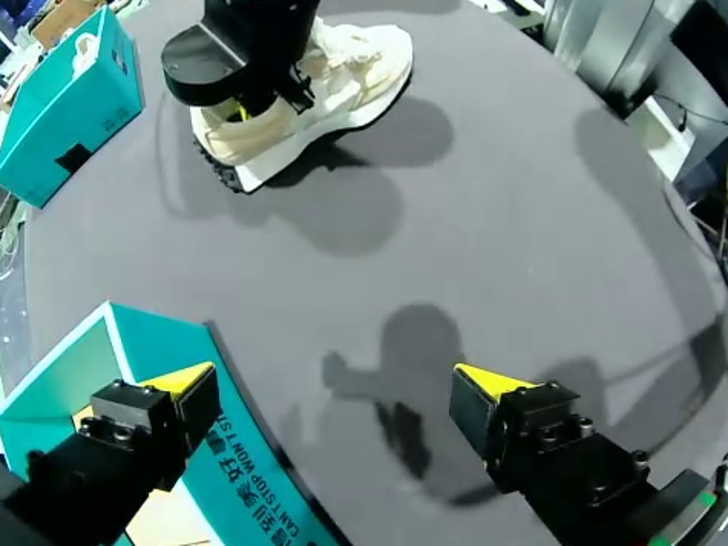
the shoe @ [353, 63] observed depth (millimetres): 281
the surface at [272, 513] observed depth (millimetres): 197
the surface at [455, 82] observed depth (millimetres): 361
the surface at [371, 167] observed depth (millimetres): 337
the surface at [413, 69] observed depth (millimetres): 371
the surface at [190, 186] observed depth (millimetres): 351
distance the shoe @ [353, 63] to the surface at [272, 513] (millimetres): 416
